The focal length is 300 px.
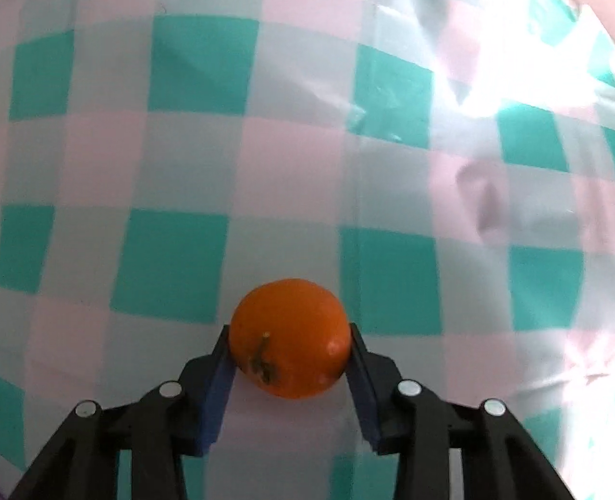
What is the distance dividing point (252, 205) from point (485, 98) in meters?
0.181

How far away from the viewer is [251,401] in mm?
116

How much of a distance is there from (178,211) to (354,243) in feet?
0.309

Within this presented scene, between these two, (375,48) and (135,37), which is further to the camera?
(375,48)

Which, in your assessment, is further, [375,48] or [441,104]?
[441,104]

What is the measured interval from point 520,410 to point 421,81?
216mm

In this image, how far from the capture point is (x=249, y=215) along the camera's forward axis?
15.0 cm

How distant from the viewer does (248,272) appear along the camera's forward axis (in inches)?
5.46

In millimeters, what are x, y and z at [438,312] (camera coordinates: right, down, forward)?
(69, 32, 143)

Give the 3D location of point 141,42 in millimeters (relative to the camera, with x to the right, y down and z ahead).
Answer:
(-91, -119, 117)

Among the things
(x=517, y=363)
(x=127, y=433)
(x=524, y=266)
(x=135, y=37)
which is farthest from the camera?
(x=524, y=266)

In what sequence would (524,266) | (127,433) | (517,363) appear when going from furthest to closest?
1. (524,266)
2. (517,363)
3. (127,433)

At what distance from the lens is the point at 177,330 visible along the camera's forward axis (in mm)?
123

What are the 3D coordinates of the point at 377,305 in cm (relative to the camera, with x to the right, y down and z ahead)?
(3.4, 2.7, 14.1)

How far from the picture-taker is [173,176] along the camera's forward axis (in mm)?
148

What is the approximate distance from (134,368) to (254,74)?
163mm

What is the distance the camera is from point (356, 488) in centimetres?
10.3

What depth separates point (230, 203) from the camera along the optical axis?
0.492ft

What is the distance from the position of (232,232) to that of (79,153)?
0.113 m

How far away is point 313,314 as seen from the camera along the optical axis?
0.321ft

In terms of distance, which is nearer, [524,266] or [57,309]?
[57,309]

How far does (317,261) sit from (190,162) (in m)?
0.088

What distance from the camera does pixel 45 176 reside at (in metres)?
0.129
